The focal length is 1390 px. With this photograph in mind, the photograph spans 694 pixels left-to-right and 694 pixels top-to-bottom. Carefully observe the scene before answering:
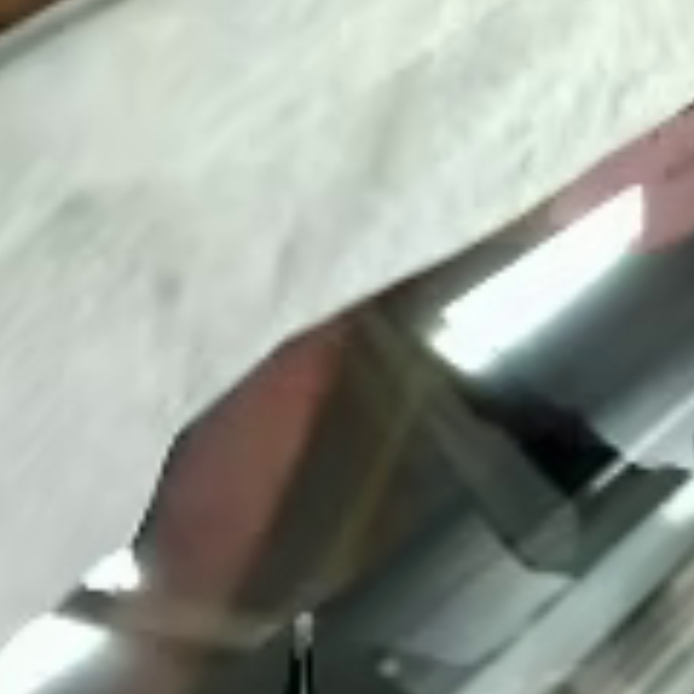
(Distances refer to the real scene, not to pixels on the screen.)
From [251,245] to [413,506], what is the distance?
0.155m

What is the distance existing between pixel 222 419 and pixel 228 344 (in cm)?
2.8

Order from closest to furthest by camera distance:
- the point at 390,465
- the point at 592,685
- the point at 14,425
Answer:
1. the point at 14,425
2. the point at 390,465
3. the point at 592,685

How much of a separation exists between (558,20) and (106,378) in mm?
201

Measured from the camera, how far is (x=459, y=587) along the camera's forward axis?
1.776 feet

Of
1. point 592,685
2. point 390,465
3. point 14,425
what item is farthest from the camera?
point 592,685

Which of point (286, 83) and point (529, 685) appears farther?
point (529, 685)

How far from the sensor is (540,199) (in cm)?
49.0

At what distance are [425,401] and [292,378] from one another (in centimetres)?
7.6

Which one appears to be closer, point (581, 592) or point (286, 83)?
point (286, 83)

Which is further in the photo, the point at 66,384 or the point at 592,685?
the point at 592,685

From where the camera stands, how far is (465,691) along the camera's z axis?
0.535 meters

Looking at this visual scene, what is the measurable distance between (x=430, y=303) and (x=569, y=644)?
200 mm

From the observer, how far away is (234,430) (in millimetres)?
407

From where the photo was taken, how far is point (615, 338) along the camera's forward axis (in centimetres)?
57.4

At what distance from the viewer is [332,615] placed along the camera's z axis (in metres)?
0.479

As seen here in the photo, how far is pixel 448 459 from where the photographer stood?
0.506 m

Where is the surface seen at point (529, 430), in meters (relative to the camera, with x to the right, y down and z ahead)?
(0.071, 0.033, 0.545)

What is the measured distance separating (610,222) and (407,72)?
156mm

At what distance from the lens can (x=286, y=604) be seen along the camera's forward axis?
0.456 meters

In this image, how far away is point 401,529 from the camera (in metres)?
0.496

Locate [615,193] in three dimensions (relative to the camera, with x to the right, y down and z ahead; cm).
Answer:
(10.1, -5.7, 53.2)

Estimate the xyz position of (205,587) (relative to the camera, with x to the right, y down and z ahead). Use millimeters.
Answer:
(-43, 74, 421)
